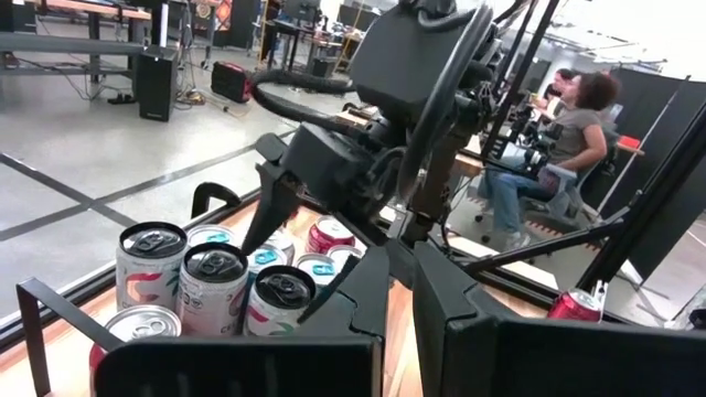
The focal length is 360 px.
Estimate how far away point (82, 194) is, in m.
2.044
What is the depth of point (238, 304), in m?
0.318
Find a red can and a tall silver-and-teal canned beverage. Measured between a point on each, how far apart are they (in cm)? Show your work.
Red can: at (577, 304), depth ≈ 58.1 cm
Tall silver-and-teal canned beverage: at (206, 233), depth ≈ 38.1 cm
Gap across the image ≈ 54.0 cm
Depth gap = 58.1 − 38.1 = 20.0 cm
Distance = √(gap across the image² + depth gap²) = √(54.0² + 20.0²) = 57.6 cm
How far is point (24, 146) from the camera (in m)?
2.346
